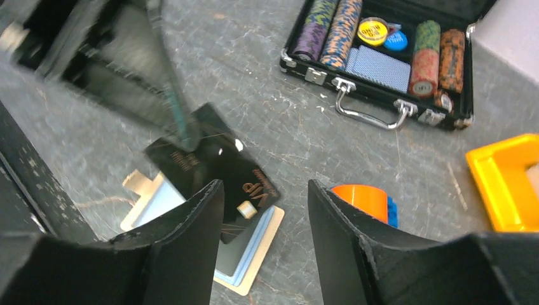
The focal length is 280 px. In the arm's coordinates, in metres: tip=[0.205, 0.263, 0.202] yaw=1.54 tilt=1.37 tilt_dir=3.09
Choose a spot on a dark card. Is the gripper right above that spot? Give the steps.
Dark card: pixel (221, 161)
Spot straight below the gripper: (259, 209)
Gap right in the picture ≈ -0.027 m
Gap up in the picture ≈ 0.025 m
Picture right, in the arm's axes = (cos(yaw), sin(yaw)) = (cos(1.54), sin(1.54)) = (0.031, 1.000)
Picture up, in the arm's axes = (-sin(yaw), cos(yaw)) = (-1.000, 0.031)
Move = gap right · picture right + gap up · picture up = -0.027 · (0.031, 1.000) + 0.025 · (-1.000, 0.031) = (-0.026, -0.026) m
Goal = tip + move = (0.205, 0.263) + (-0.026, -0.026) = (0.179, 0.237) m
Distance to move = √((-0.026)² + (-0.026)²) = 0.037 m
Lined up (within 0.02 m)? 0.037 ≥ 0.02, so no
